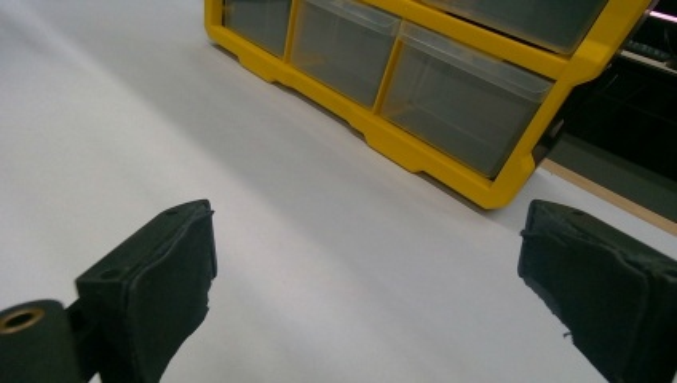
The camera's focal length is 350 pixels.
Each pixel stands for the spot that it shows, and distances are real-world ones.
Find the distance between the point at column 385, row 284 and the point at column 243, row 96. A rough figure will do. 9 in
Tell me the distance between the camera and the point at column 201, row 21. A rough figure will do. 19 in
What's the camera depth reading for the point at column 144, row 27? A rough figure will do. 16 in
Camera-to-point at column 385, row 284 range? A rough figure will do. 8 in
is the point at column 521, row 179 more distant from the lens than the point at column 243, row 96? No
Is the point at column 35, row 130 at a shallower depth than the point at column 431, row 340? No
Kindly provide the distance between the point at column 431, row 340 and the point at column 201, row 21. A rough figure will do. 20 in
